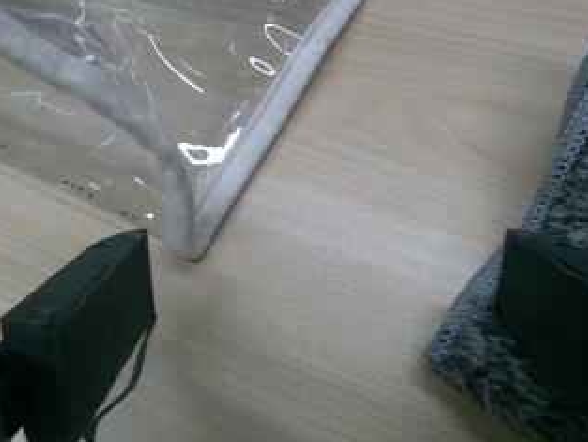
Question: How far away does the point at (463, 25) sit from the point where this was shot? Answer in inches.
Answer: 7.0 in

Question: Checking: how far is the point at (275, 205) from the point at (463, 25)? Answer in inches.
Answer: 4.8 in

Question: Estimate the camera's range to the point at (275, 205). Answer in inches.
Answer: 5.1 in

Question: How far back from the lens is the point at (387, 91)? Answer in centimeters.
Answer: 15.5 cm

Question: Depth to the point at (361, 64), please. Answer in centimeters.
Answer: 16.4 cm

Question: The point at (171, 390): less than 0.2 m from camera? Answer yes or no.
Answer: yes

